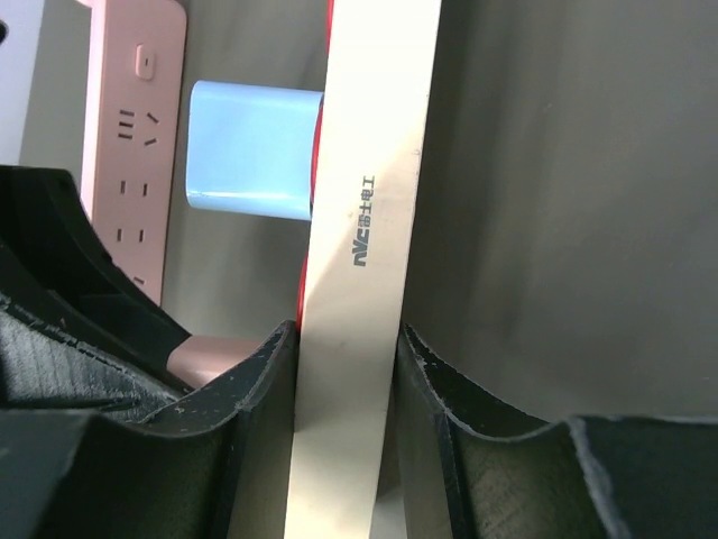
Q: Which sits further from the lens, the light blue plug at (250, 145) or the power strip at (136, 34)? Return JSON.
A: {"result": "power strip"}
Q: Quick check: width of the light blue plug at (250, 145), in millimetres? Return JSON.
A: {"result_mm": 40}
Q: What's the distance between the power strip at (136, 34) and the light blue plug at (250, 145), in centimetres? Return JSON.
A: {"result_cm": 16.2}
